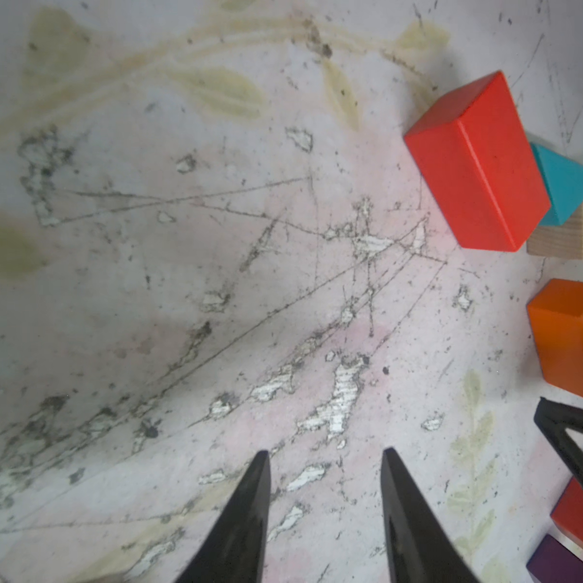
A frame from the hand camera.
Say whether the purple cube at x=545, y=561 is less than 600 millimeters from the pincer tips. Yep
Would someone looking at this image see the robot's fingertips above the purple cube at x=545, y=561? Yep
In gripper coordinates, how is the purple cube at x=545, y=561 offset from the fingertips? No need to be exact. 16 centimeters to the right / 19 centimeters down / 6 centimeters forward
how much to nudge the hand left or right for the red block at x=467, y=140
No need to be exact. 5 centimeters to the right
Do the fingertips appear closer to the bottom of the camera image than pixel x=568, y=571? Nope
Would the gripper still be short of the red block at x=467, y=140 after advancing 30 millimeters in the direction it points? Yep
